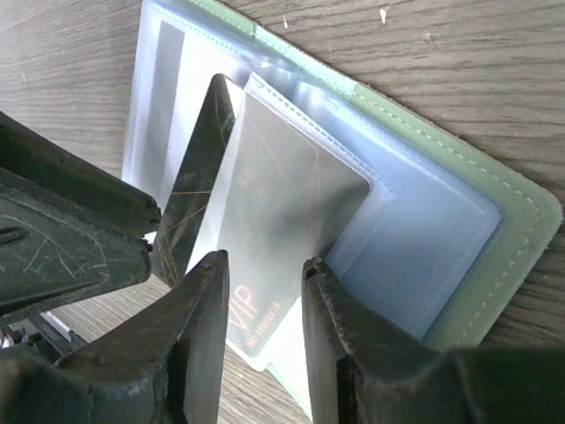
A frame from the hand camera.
* **depth of the holder seen at 501,237 (inches):** 4.2
* **the holder seen at 501,237 ↔ the grey card seen at 289,201 distance (inches):** 2.3
* **depth to the grey card seen at 289,201 (inches):** 5.7
* **straight-line distance the spot at pixel 342,116 to the spot at pixel 308,203 (inches):** 1.0
* **the spot at pixel 392,219 camera depth (inches):** 4.9
* **estimated 3D distance, the spot at pixel 392,219 to the spot at pixel 313,65 (inches):** 1.9
* **farther item, the spot at pixel 209,5 vs the spot at pixel 313,65:** spot at pixel 209,5
